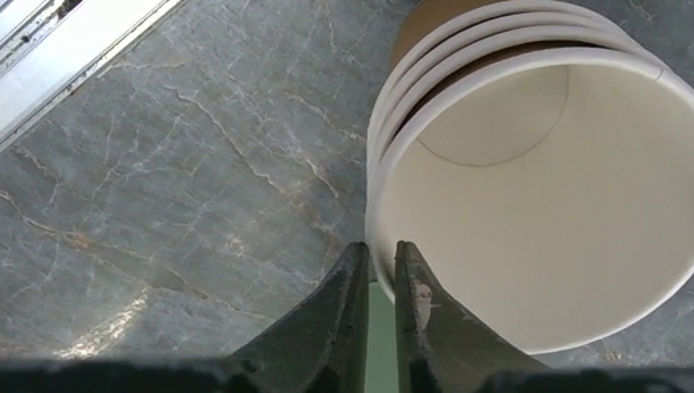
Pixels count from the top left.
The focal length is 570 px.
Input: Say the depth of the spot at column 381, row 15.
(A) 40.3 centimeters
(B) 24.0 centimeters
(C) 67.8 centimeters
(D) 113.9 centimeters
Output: B
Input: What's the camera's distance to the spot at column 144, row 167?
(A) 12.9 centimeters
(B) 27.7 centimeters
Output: B
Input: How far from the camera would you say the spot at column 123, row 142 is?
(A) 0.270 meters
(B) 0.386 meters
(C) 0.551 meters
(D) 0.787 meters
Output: A
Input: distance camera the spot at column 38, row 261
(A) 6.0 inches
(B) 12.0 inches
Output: B
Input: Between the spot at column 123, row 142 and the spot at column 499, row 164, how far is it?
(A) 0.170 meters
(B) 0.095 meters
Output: A
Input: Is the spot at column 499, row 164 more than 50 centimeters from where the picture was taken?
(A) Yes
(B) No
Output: B
